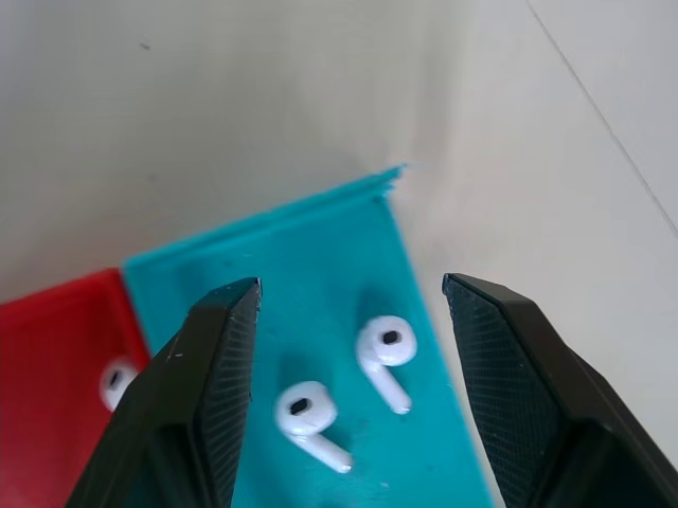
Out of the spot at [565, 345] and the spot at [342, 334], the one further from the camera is the spot at [342, 334].
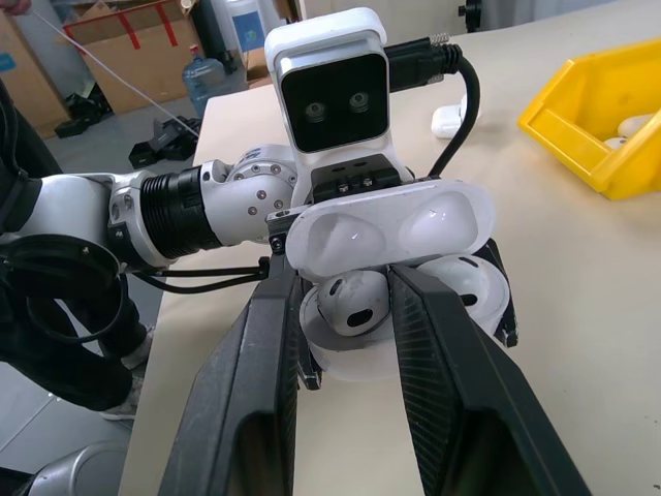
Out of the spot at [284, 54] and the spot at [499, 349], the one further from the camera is the spot at [284, 54].
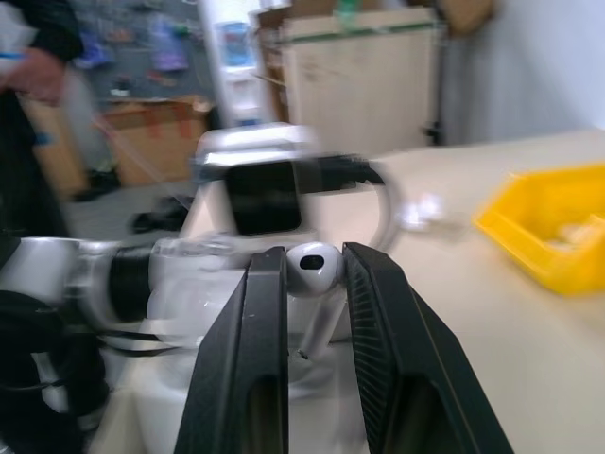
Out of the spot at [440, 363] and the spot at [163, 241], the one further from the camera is the spot at [163, 241].
